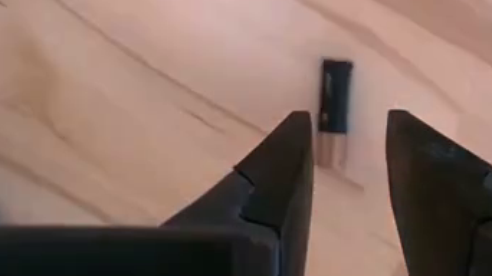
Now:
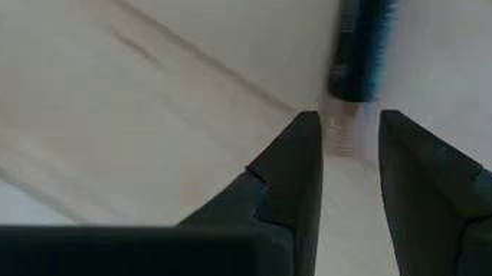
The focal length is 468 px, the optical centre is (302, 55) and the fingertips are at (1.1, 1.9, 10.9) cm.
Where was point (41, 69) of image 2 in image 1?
[140, 139]
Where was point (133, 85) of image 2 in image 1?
[197, 144]
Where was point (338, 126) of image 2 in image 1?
[324, 149]
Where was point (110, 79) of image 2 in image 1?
[183, 142]
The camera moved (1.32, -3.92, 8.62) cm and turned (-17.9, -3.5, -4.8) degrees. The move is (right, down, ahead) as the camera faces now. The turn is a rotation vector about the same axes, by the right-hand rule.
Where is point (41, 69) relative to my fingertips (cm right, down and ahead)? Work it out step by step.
Same point in image 1: (140, 139)
Lens distortion: small
Corrected for the turn = (140, 139) rotated by (17.9, 3.5, 4.8) degrees = (172, -21)
Parallax in x = 172 - 41 = 131 px
Pixels from centre = 172 - 302 = -130 px
Depth = (focal length × move right - pixels from centre × move ahead) / parallax = (468 × 1.32 - (-130) × 8.62) / 131 = (617.76 - (-1120.6)) / 131 = 1738.36 / 131 = 13.3 cm
Right of the camera = (x - centre x) × depth / focal length = (41 - 302) × 13.3 / 468 = -7.4 cm
Down from the camera = (y - centre y) × depth / focal length = (69 - 55) × 13.3 / 468 = 0.4 cm
Offset = (right, down, depth) - fingertips = (-7.4, 0.4, 13.3) - (1.1, 1.9, 10.9) = (-8.5, -1.5, 2.4) cm
Would closing now pinch that exact spot? no
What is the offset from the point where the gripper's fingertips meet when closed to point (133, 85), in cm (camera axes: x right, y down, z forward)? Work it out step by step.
Same point in image 1: (197, 144)
Lens distortion: small
Corrected for the turn = (197, 144) rotated by (17.9, 3.5, 4.8) degrees = (227, -11)
Parallax in y = -11 - 85 = -96 px
Pixels from centre = -11 - 55 = -66 px
Depth = (focal length × move down - pixels from centre × move ahead) / parallax = (468 × (-3.92) - (-66) × 8.62) / (-96) = (-1834.56 - (-568.92)) / (-96) = -1265.64 / (-96) = 13.2 cm
Right of the camera = (x - centre x) × depth / focal length = (133 - 302) × 13.2 / 468 = -4.8 cm
Down from the camera = (y - centre y) × depth / focal length = (85 - 55) × 13.2 / 468 = 0.8 cm
Offset = (right, down, depth) - fingertips = (-4.8, 0.8, 13.2) - (1.1, 1.9, 10.9) = (-5.9, -1.1, 2.3) cm
Would closing now pinch that exact spot? no
